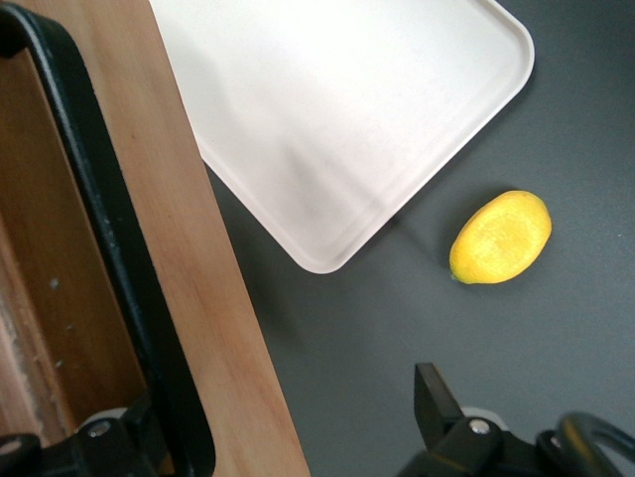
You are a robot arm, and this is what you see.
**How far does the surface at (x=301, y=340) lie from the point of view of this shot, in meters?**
The camera is 0.404 m from the surface at (x=301, y=340).

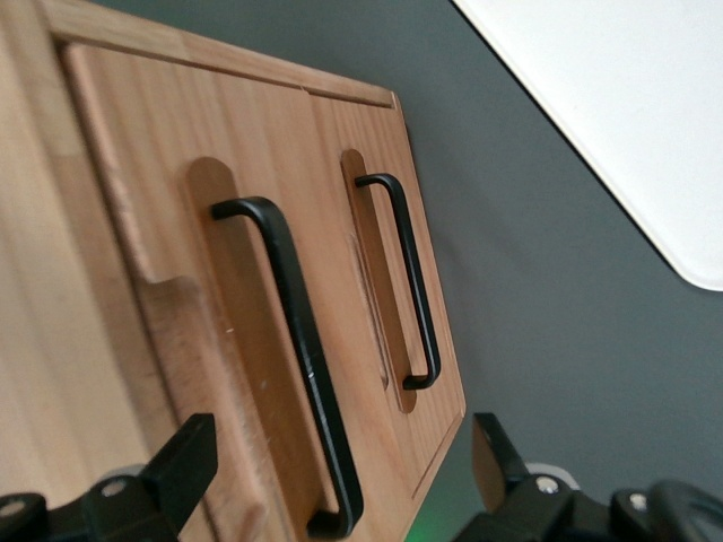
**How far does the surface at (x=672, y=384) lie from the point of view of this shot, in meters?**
The camera is 0.375 m from the surface at (x=672, y=384).

